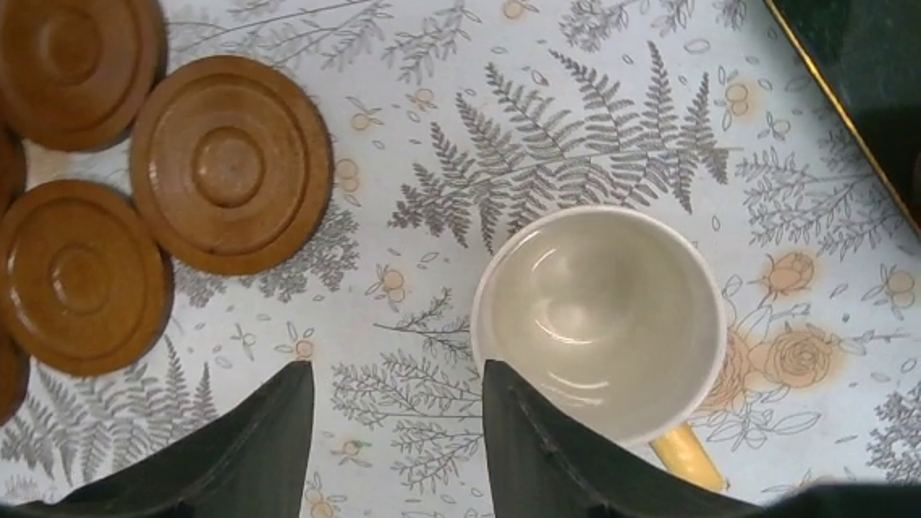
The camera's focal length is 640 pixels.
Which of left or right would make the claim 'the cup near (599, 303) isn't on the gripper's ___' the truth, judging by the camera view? left
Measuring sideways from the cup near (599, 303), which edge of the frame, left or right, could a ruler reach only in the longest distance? left
